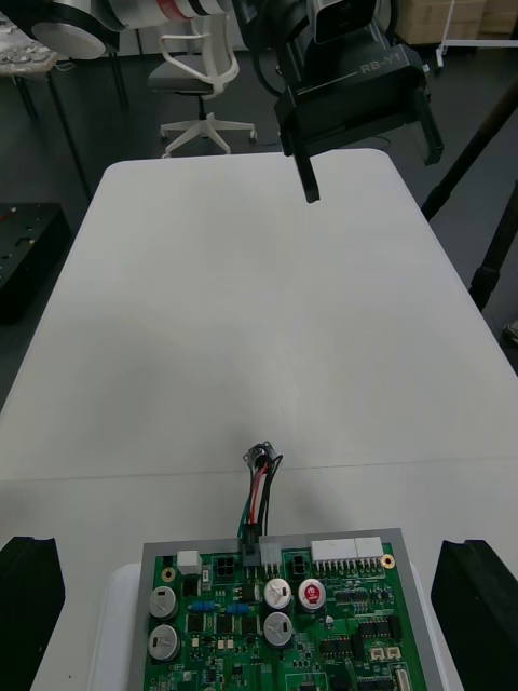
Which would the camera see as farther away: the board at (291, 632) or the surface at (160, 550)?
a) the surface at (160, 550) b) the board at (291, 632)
a

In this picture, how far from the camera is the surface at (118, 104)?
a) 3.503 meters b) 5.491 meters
a

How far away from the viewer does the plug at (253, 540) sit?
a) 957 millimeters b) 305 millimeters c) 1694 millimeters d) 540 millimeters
b

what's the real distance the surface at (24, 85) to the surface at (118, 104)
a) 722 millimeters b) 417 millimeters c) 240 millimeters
a

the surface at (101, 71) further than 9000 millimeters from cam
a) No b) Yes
a

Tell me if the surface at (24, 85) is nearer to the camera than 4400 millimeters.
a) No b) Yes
b

